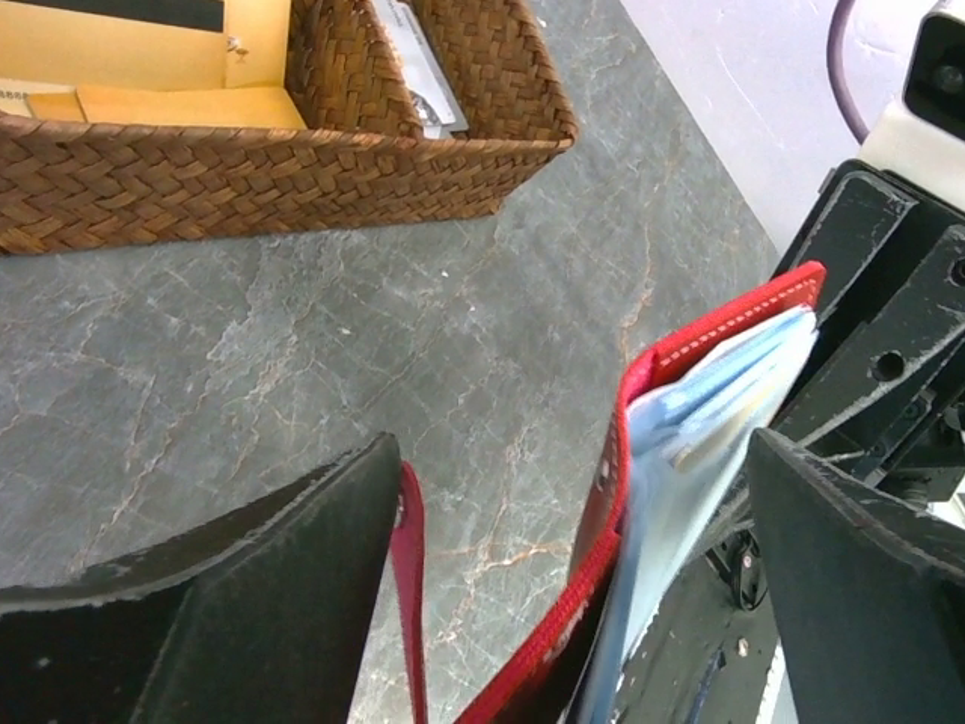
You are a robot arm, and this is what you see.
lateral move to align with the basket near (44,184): Left by 16.0 cm.
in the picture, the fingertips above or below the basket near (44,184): Below.
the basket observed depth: 19.6 cm.
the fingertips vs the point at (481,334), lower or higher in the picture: Lower.
